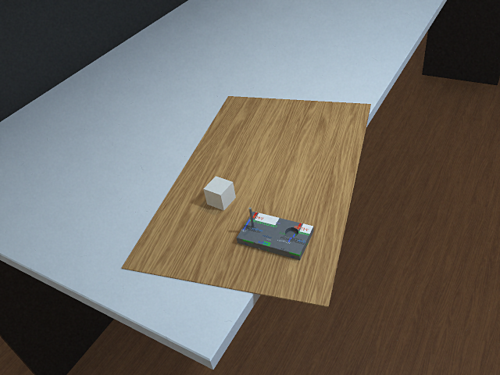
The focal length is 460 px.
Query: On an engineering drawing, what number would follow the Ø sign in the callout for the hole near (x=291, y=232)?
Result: 22 millimetres
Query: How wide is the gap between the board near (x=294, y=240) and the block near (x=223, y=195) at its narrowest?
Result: 56 millimetres
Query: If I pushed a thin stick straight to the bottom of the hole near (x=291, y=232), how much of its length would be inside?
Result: 8 millimetres
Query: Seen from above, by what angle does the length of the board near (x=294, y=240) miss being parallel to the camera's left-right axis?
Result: 25 deg
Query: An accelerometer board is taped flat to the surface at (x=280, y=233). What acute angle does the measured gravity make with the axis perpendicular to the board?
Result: 0 deg
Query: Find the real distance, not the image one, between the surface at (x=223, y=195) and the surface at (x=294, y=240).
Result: 155 millimetres
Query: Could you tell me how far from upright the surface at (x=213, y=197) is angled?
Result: 1 deg
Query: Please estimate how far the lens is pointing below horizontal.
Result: 41 deg
